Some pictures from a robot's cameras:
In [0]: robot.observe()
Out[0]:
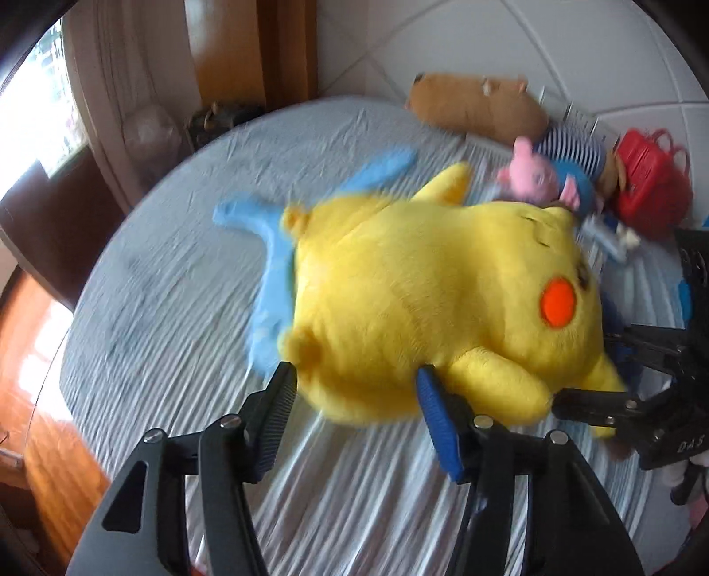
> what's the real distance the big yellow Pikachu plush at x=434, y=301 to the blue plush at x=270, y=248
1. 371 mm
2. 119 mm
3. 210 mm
3.
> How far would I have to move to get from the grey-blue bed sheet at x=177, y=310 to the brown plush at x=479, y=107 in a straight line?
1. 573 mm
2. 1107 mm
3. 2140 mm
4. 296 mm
1.
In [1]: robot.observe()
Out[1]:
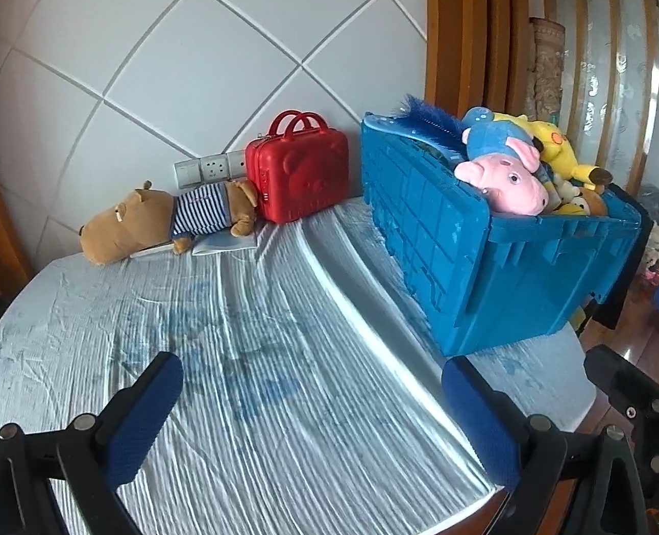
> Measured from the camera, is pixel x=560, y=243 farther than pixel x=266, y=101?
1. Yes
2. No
2.
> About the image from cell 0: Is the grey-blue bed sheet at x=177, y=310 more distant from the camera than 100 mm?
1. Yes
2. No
1.
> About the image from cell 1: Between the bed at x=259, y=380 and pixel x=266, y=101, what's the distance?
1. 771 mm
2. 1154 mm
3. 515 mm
1.
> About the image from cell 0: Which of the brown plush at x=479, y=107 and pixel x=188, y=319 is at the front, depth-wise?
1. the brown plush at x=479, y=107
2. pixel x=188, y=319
2.
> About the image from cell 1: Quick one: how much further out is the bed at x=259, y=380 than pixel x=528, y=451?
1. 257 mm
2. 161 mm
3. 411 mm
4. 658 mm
3.
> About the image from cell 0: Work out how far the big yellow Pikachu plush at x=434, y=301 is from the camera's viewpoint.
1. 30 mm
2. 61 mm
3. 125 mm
3.
